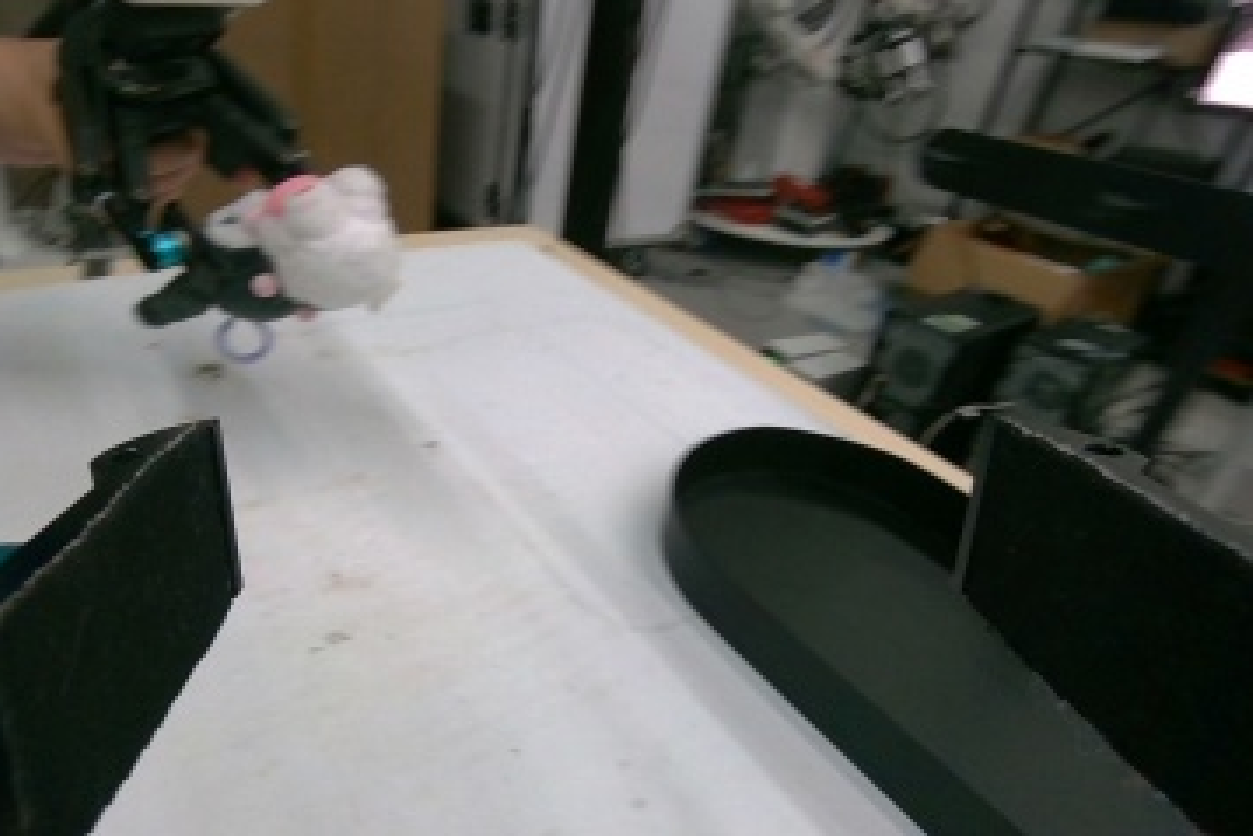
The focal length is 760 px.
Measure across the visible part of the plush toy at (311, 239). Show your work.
Real size ~ 8.1 cm
Opposite edges: (211, 239), (397, 239)
Size in pixels = 397 - 211 = 186 px
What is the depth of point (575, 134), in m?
1.487
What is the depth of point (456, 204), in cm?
249.3
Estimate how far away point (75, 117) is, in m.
0.312
